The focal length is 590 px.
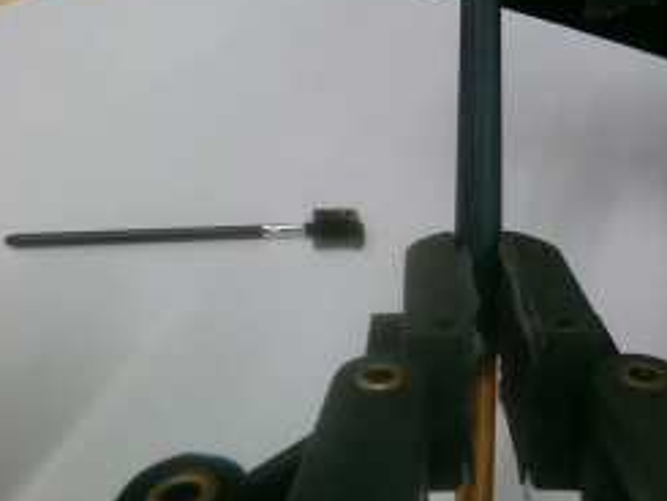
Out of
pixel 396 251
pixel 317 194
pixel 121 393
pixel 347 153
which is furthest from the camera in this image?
pixel 347 153

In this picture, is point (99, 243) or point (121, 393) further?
point (99, 243)

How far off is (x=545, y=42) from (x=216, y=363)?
0.354m

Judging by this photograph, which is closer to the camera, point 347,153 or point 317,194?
point 317,194

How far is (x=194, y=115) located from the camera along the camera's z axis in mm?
360

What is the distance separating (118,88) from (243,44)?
0.290ft

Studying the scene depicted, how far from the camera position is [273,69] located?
0.395 meters

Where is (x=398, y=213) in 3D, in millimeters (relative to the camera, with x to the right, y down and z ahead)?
(36, -20, 314)

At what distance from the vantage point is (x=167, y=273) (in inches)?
11.15

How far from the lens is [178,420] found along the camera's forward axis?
0.236 metres

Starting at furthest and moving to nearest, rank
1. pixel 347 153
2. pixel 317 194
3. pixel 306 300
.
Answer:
1. pixel 347 153
2. pixel 317 194
3. pixel 306 300

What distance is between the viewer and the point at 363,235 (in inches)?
11.77

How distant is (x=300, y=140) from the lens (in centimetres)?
35.0

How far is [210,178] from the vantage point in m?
0.326

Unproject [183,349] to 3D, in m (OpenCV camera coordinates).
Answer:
(-0.061, 0.041, 0.257)

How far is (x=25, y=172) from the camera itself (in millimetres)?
322

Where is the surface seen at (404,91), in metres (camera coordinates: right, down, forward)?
(0.048, -0.106, 0.388)

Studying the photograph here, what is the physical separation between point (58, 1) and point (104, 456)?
1.105ft

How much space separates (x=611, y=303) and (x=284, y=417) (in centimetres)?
16.6

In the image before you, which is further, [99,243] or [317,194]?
[317,194]

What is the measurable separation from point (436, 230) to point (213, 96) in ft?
0.538

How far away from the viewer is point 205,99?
370 mm

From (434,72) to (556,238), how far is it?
16.2 centimetres
